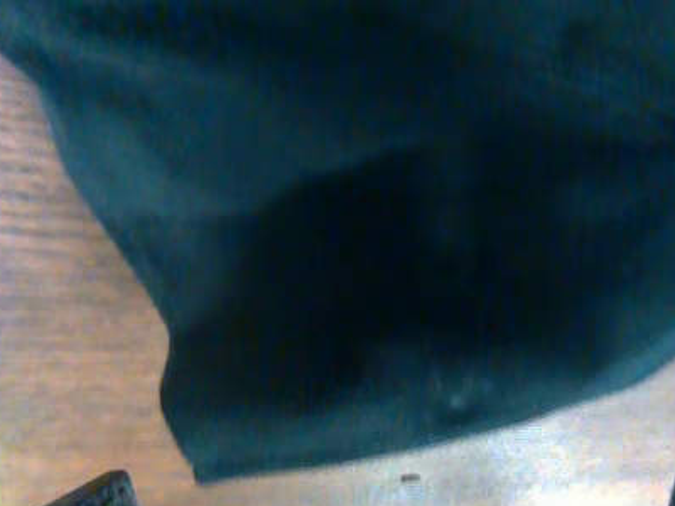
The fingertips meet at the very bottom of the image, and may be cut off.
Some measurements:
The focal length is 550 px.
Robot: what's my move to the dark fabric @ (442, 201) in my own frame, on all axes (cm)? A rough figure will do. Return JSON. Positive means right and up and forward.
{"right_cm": 1, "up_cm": 5, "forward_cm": 3}
